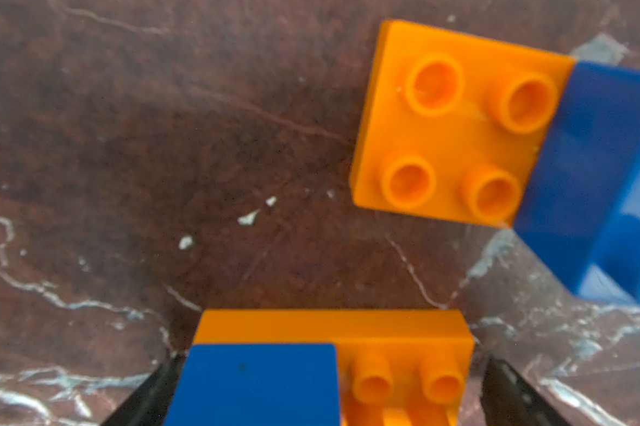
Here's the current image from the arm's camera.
Query: Would it be false to say the lego at pixel (436, 140) is to the right of the blue square at pixel (251, 389) from the camera's view?
Result: no
Query: If the lego at pixel (436, 140) were pushed directly toward the centre of the photo, which way would it move in the image, right or left?
Result: left
